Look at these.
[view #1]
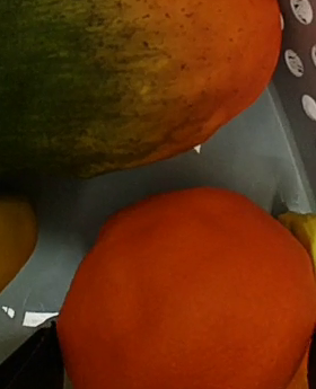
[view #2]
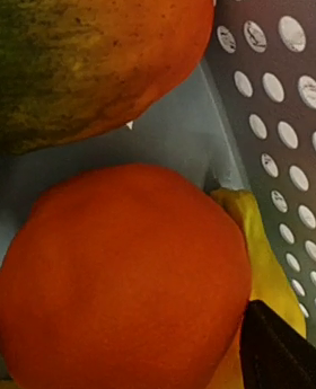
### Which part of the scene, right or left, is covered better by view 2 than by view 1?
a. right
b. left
a

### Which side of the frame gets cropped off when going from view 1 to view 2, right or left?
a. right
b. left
b

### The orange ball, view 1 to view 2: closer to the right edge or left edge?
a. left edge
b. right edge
a

